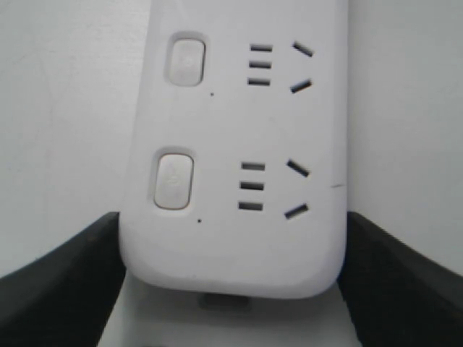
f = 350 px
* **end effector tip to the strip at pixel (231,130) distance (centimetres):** 4
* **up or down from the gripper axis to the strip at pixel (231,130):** up
